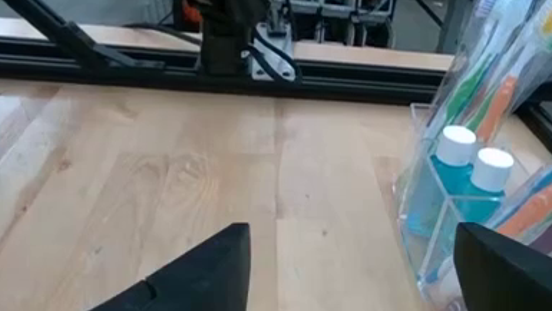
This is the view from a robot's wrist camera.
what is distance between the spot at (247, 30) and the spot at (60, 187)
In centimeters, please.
Roughly 25 centimeters in a straight line.
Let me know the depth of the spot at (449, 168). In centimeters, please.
30 centimeters, roughly.
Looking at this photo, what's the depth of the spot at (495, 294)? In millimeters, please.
Around 84 millimeters.
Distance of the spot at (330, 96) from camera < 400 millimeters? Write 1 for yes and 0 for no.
0
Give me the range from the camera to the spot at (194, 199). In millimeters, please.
Depth: 379 millimeters.
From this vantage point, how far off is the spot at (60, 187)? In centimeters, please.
The camera is 38 centimeters from the spot at (60, 187).
